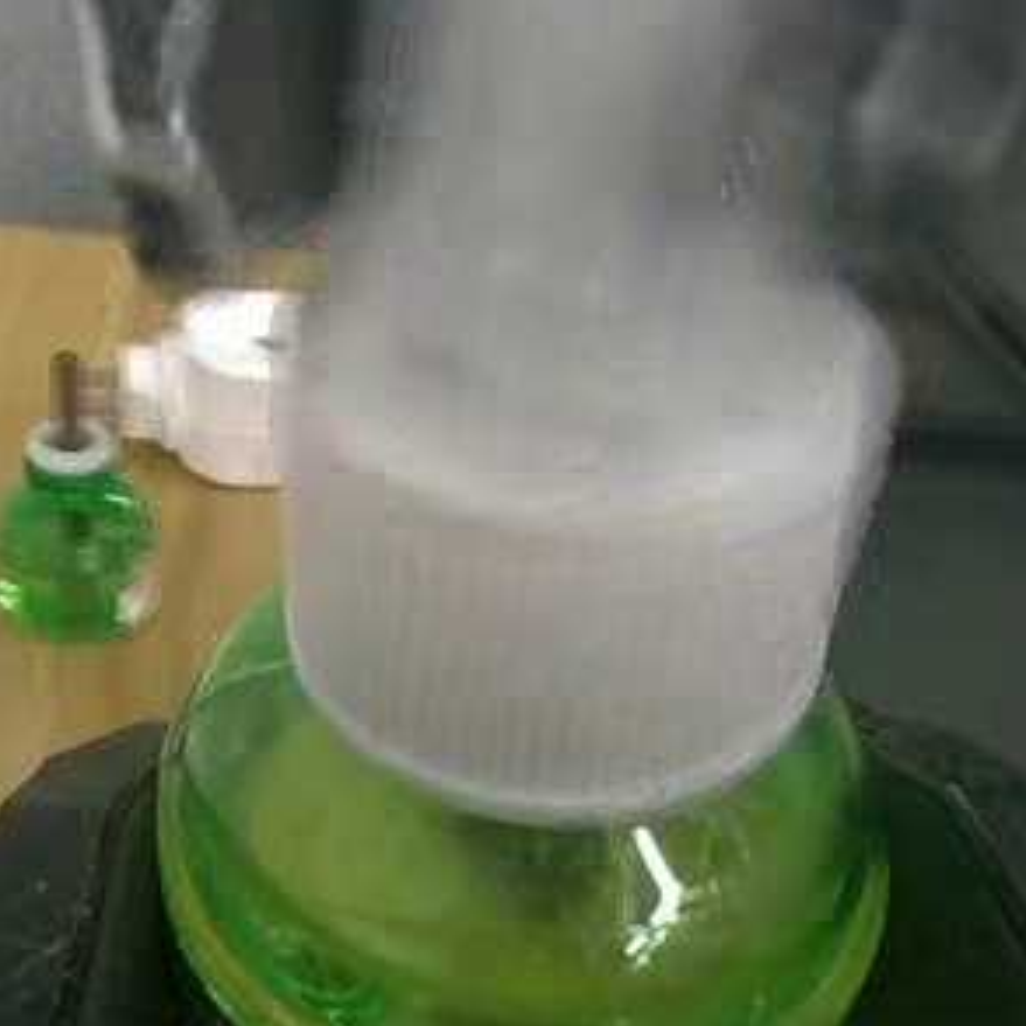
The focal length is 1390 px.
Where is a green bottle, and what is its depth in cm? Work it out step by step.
Position in the image: (78, 579)
Endpoints: (75, 358), (75, 642)
Size in the image = 642 − 358 = 284 px
Actual size ≈ 7.4 cm
Depth = focal length × actual size / size in the image = 1390 × 7.4 / 284 = 36.2 cm
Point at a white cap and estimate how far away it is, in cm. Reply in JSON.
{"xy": [583, 428], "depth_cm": 5.3}
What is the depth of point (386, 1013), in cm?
6.6
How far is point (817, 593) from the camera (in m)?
0.061
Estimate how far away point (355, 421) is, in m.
0.056
